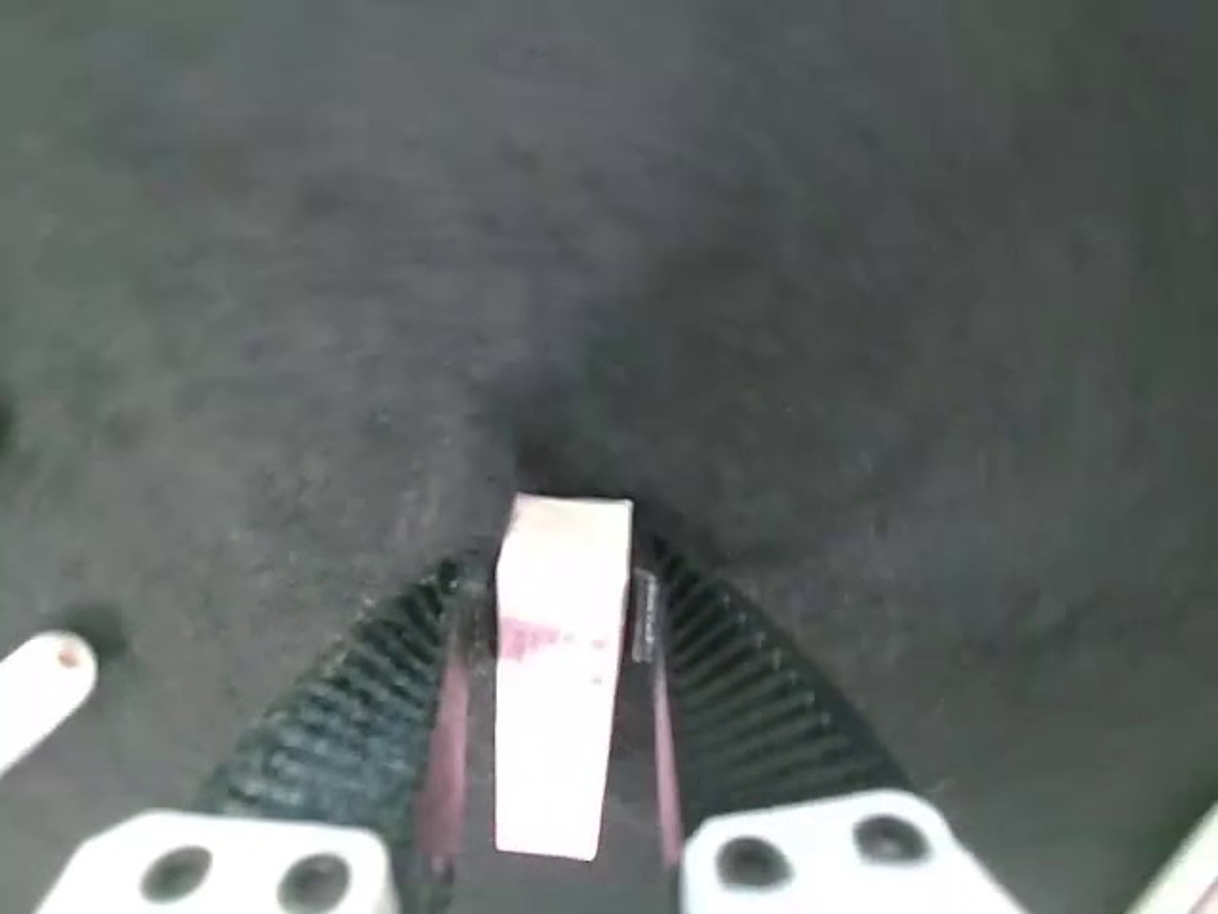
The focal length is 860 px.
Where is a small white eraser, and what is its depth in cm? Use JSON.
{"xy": [556, 667], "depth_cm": 11.7}
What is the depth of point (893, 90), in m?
0.095
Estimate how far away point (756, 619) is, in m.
0.108
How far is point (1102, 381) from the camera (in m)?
0.110
